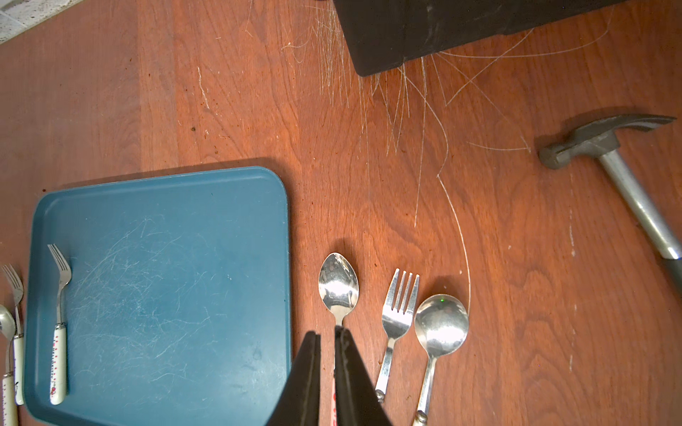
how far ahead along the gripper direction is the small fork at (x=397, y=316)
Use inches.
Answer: About 2.9 inches.
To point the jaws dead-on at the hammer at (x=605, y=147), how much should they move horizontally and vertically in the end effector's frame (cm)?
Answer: In the gripper's own frame, pointing the fingers straight at the hammer at (x=605, y=147) calls for a shift of 17.5 centimetres to the right and 5.3 centimetres up.
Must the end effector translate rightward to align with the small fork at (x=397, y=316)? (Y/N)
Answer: Y.
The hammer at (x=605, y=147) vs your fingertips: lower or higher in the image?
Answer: In the image, the hammer at (x=605, y=147) appears higher than the fingertips.
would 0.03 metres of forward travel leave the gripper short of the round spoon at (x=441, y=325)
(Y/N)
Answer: Y.
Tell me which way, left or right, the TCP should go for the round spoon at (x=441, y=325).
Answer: Right, as far as I can tell.
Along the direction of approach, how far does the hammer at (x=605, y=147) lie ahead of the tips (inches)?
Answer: Roughly 3.7 inches ahead of the tips.
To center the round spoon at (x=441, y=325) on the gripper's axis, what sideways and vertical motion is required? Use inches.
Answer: It's 3.1 inches to the right and 2.3 inches down.
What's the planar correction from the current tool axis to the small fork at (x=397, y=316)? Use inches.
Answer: The in-plane displacement from the gripper axis to the small fork at (x=397, y=316) amounts to 2.0 inches to the right and 2.8 inches down.
